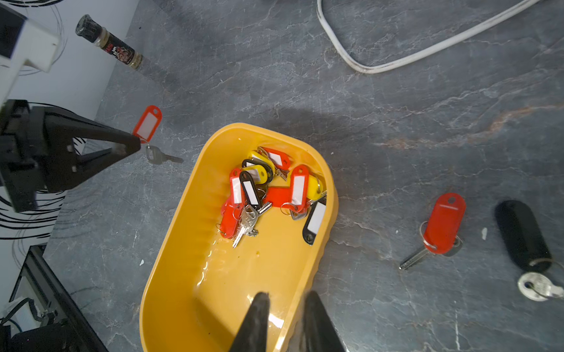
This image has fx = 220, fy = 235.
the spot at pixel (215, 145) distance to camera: 25.7 cm
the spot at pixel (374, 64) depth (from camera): 24.4 cm
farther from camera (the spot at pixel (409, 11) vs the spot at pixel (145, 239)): the spot at pixel (145, 239)
